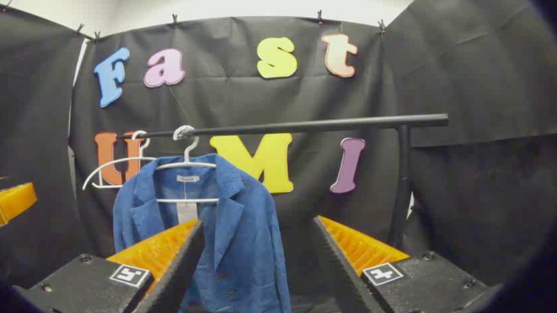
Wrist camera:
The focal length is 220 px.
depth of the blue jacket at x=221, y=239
Approximately 436 millimeters.
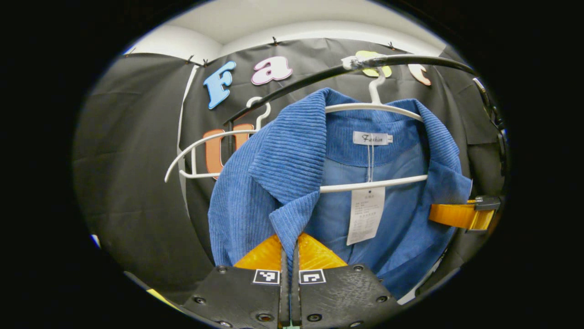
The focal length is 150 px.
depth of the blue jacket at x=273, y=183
Approximately 113 millimeters.
